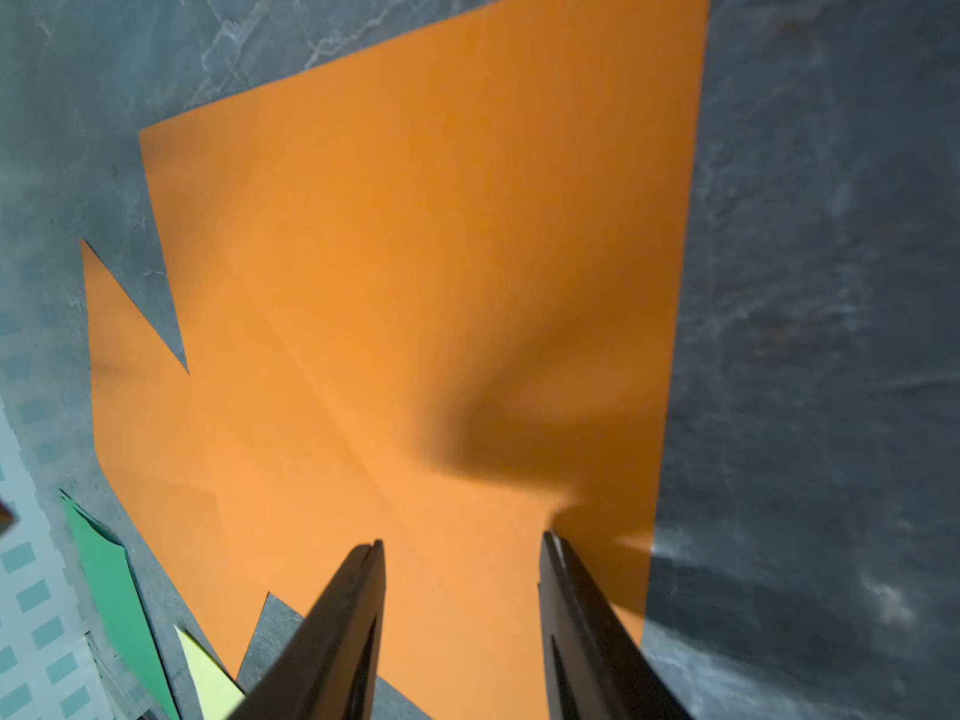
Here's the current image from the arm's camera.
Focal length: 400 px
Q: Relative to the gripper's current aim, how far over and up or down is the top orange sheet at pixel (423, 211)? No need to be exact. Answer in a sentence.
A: The sideways and vertical offset from the gripper's axis to the top orange sheet is 1 cm left and 7 cm up.
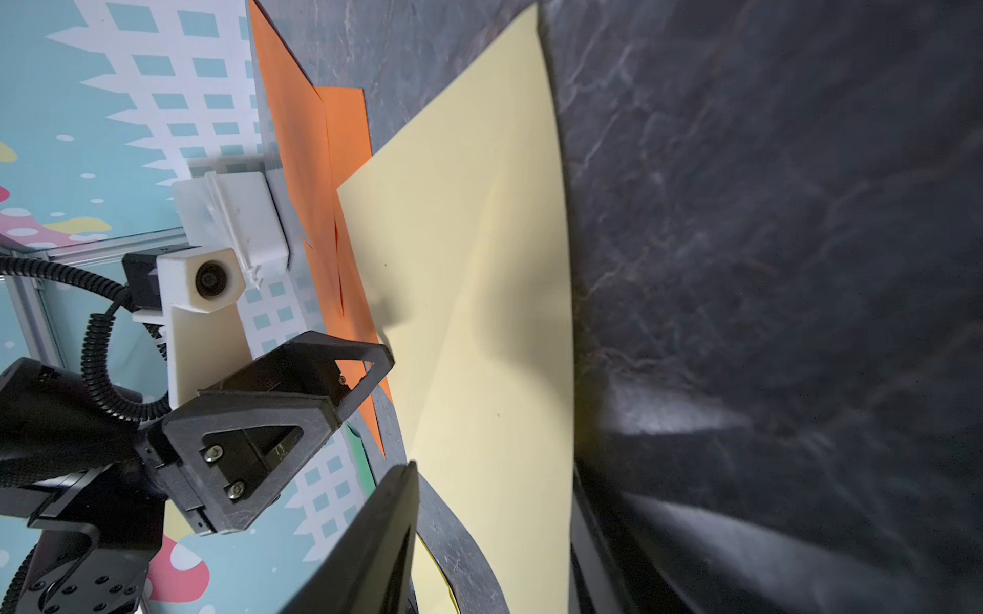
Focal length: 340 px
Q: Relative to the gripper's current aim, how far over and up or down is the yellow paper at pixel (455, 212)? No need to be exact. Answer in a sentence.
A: The sideways and vertical offset from the gripper's axis to the yellow paper at pixel (455, 212) is 1 cm left and 6 cm up.
